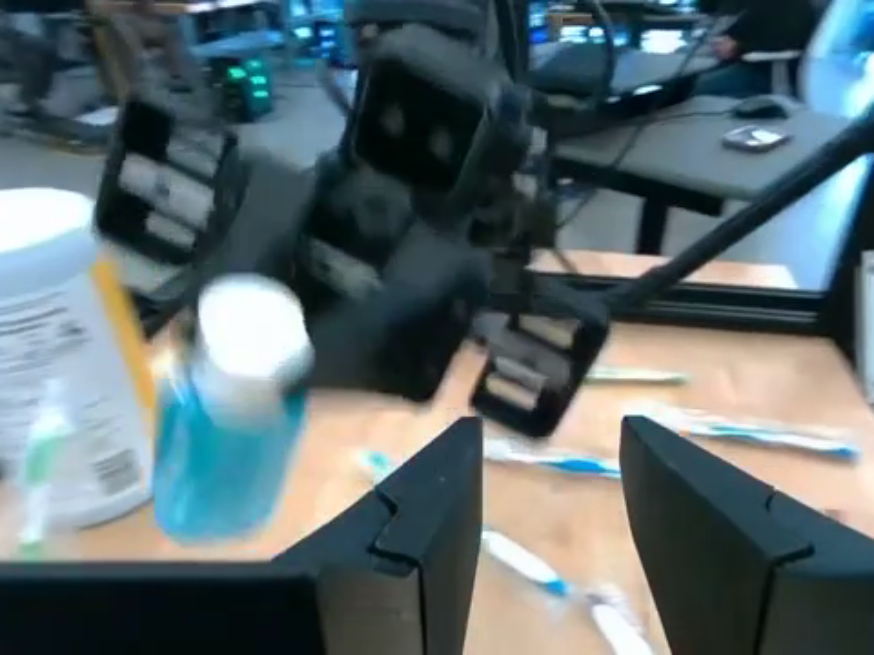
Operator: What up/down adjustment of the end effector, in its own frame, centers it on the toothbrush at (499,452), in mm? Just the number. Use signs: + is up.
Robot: -199
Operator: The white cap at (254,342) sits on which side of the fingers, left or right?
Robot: left
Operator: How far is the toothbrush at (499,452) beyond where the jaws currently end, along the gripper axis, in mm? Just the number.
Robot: 321
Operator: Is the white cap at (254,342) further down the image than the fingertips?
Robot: no
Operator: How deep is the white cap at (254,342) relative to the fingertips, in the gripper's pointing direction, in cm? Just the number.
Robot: 2.4
